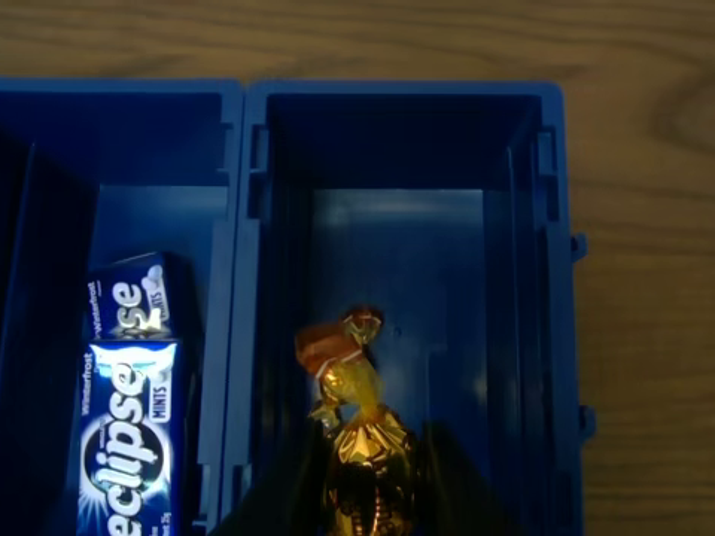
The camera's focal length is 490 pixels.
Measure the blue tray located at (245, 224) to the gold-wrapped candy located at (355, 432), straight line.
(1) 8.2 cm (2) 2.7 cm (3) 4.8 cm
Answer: (1) 8.2 cm
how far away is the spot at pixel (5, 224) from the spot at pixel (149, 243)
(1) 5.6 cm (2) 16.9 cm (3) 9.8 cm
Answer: (1) 5.6 cm
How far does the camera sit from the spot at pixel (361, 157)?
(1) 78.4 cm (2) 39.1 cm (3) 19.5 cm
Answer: (3) 19.5 cm
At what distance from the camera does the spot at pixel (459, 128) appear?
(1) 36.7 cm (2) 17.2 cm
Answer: (2) 17.2 cm
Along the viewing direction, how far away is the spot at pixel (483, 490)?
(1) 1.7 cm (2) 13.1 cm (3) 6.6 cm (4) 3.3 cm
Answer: (3) 6.6 cm
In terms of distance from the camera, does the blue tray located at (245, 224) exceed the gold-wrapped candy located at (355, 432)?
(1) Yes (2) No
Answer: (1) Yes
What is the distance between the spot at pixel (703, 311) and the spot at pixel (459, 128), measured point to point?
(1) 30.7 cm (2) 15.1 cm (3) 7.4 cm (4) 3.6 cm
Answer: (2) 15.1 cm
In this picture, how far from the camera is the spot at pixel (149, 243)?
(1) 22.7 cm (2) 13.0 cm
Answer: (1) 22.7 cm
